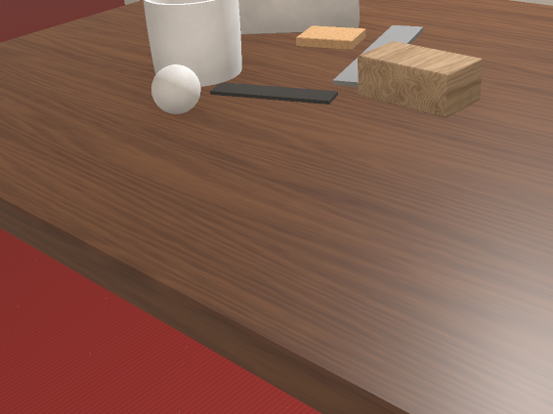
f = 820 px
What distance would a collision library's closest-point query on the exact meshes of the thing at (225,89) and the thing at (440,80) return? 18 millimetres
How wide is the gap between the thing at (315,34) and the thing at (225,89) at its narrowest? 124 millimetres
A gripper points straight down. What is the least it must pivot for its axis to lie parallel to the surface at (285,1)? 0 degrees
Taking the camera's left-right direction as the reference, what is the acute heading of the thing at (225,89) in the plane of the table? 22 degrees
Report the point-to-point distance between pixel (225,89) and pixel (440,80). 202 millimetres
